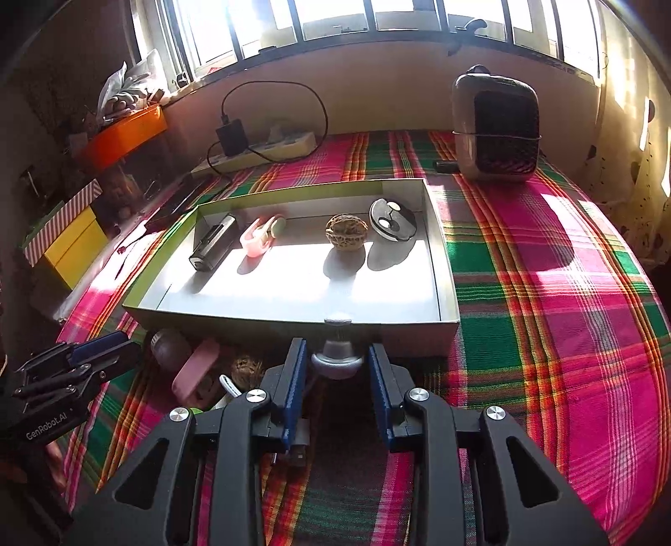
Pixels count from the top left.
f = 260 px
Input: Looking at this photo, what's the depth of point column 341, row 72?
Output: 38 cm.
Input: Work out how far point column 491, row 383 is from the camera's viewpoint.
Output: 11 cm.
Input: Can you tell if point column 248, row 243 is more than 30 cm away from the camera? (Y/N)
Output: N.
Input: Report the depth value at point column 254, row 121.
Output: 47 cm.
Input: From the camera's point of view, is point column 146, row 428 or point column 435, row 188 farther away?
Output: Point column 435, row 188.
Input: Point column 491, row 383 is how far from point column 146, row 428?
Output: 23 cm.
